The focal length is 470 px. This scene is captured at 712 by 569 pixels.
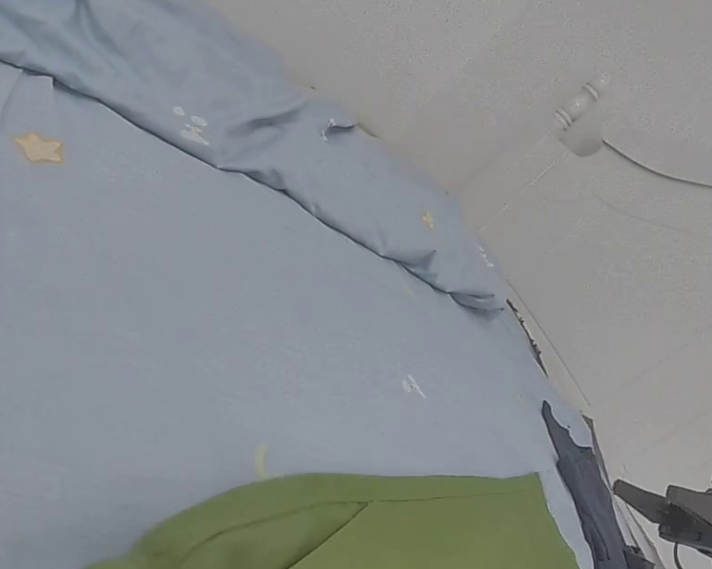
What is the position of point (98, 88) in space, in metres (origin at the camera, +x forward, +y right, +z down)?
(0.336, -0.188, -0.165)

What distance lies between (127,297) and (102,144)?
0.498 feet

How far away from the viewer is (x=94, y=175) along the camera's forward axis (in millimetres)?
256

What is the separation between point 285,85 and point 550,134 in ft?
3.11

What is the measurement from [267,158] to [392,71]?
1.31 meters

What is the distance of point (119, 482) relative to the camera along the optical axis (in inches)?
5.17

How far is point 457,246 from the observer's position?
745 mm

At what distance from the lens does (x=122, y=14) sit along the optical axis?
380 mm

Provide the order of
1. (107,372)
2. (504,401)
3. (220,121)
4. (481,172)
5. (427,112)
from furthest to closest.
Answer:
(427,112) > (481,172) > (504,401) > (220,121) > (107,372)

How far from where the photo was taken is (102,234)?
221 mm

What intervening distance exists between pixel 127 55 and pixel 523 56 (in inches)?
57.30

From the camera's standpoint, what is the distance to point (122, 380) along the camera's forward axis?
0.539 feet

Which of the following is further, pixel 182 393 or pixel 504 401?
pixel 504 401

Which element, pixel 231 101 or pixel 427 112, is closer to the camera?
pixel 231 101

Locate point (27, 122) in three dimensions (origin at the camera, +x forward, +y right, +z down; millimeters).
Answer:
(248, -189, -112)

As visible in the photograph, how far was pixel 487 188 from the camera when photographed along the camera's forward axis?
1.37m

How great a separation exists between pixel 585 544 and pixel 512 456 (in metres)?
0.18

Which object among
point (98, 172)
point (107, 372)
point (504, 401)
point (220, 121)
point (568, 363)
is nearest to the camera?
point (107, 372)

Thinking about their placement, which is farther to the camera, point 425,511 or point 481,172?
point 481,172

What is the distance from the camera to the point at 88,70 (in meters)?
0.33

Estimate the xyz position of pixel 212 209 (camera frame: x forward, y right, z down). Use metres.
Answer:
(0.339, -0.100, -0.057)

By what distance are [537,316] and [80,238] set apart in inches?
43.13

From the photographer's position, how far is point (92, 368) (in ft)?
0.52
